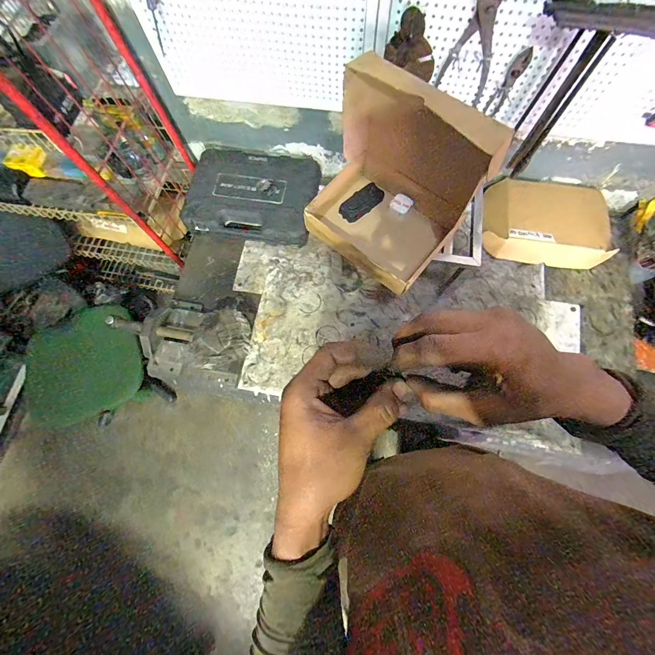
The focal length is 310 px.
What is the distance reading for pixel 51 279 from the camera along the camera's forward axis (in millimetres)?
1325

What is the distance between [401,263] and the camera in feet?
2.31

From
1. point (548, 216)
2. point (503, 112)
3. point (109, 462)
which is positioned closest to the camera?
point (503, 112)

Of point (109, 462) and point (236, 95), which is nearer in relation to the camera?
point (236, 95)

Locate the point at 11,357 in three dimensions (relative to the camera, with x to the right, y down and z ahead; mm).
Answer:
(-1266, 122, 1260)

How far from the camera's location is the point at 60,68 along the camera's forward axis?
0.63 meters

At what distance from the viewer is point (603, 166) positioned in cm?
85.8

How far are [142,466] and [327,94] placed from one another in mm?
1574

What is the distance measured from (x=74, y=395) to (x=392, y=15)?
1.73 m

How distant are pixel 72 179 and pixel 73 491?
1.27 meters

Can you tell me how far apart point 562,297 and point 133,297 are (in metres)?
1.64

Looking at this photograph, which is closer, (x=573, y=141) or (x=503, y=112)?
(x=503, y=112)

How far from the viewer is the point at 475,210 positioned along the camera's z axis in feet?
2.42

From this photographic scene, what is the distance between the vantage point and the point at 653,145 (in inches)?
30.05

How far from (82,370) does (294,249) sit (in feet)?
3.81

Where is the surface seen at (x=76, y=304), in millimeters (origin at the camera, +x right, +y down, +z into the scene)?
(-1101, -99, 1379)

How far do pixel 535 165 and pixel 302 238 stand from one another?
2.329 ft

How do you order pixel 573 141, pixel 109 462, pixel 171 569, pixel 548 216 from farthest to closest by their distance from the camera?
pixel 109 462
pixel 171 569
pixel 548 216
pixel 573 141

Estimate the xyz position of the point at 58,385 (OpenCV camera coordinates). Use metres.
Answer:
(-1.165, 0.253, 1.365)

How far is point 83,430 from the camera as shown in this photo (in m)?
1.40

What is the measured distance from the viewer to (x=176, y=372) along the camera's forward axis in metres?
0.88

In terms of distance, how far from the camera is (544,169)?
36.10 inches

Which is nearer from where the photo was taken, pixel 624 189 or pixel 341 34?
pixel 341 34
